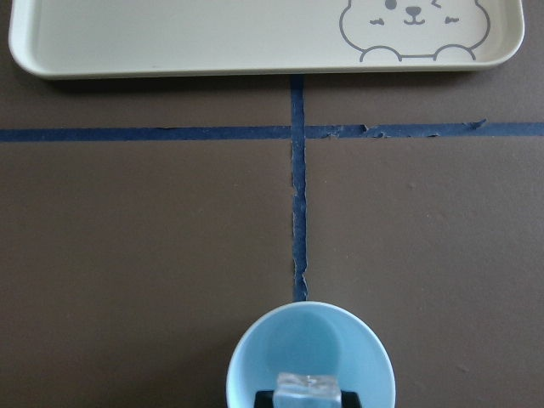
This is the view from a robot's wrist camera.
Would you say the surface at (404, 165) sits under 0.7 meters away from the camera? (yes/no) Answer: yes
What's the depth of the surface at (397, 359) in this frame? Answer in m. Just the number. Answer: 0.259
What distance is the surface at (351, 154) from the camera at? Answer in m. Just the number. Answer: 0.282
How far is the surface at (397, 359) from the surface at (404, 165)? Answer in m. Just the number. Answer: 0.132
